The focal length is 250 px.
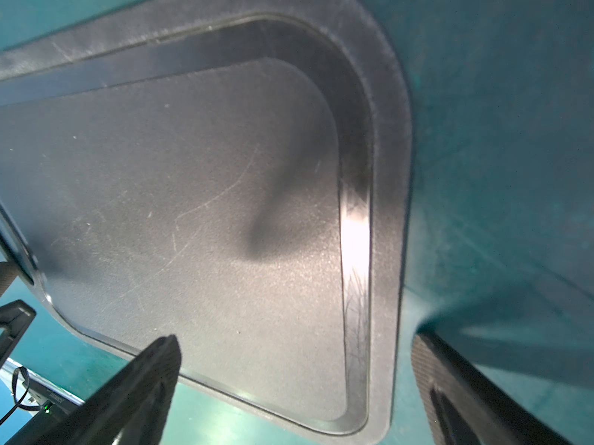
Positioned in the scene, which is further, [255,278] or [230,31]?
[255,278]

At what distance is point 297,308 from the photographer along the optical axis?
111 millimetres

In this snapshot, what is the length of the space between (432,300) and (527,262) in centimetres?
2.8

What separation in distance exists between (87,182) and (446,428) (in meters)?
0.178

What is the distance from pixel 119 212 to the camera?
12.5cm

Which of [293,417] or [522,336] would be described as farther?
[293,417]

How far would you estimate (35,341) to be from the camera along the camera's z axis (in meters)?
0.292

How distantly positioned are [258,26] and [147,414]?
0.119m

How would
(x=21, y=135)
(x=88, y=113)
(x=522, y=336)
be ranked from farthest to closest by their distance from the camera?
1. (x=21, y=135)
2. (x=88, y=113)
3. (x=522, y=336)

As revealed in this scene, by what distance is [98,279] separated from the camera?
0.543 ft

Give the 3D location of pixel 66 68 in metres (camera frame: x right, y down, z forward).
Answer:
(-0.094, -0.058, 0.098)

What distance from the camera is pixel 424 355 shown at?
0.090 metres

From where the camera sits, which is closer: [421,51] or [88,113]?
[421,51]

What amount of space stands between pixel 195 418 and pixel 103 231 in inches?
6.50

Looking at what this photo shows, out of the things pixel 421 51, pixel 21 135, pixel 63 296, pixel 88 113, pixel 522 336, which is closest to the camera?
pixel 421 51

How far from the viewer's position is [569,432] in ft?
0.302

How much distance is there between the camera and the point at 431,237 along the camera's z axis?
0.079 m

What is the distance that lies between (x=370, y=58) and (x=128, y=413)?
113 millimetres

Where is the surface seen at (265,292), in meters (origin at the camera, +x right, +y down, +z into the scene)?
(-0.014, 0.030, 0.114)

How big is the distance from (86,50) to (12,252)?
0.697 ft

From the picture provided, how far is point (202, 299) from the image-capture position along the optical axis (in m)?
0.133

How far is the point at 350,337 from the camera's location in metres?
0.107

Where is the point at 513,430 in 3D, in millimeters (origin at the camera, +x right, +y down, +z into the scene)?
(47, 42, 57)
